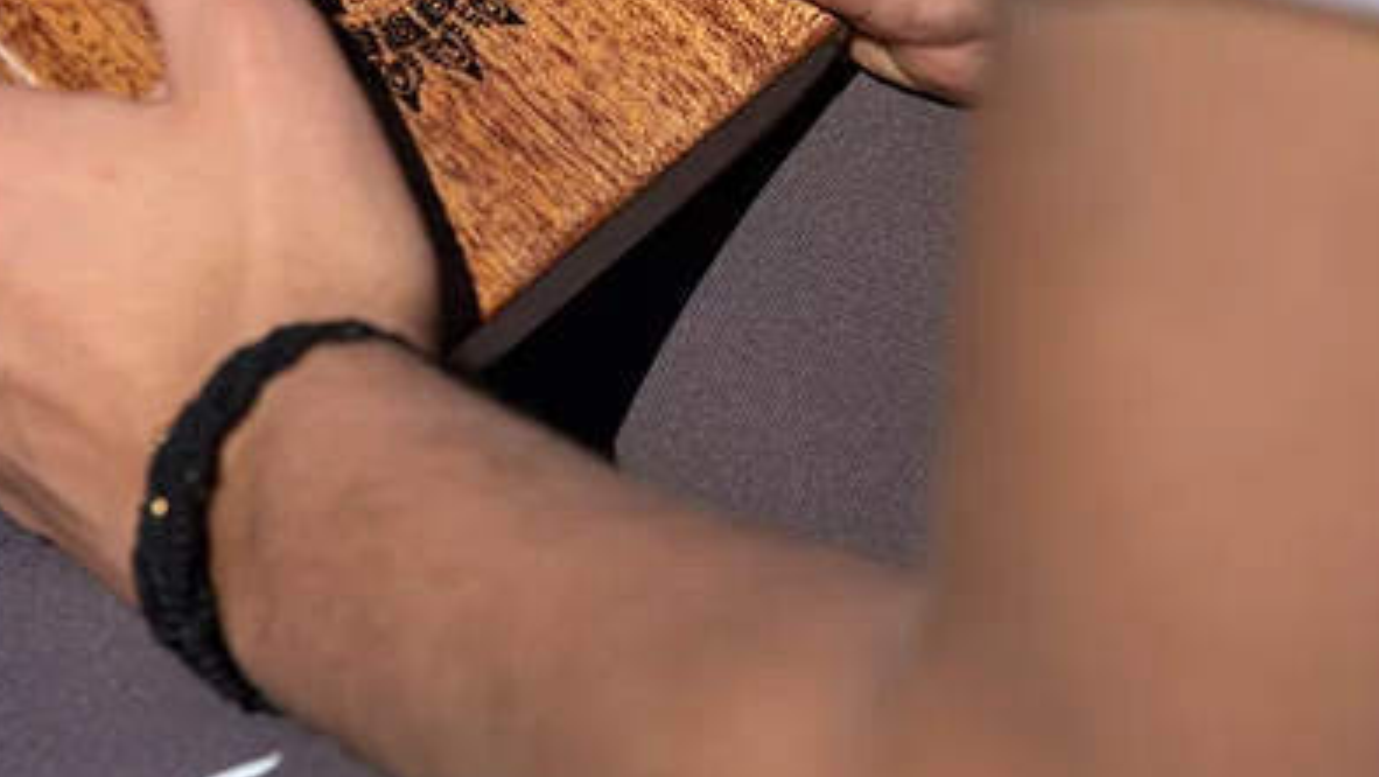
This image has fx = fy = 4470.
- Give me the range from the camera to the black beaded bracelet near [197, 488].
- Somewhere near 65.3 centimeters.
- Please tell me the depth of point [502, 5] as seen from the camera.
- Maybe 77.7 centimeters.
- is point [1125, 134] further away than 100 centimeters from cam
Yes or no?
- No.
- depth from camera for point [691, 68]
- Maybe 77.5 centimeters.
- Quick one: depth of point [1328, 775]?
- Point [1328, 775] sits about 53.7 centimeters away.
- need distance the black beaded bracelet near [197, 488] to point [691, 68]
- ~15.6 centimeters
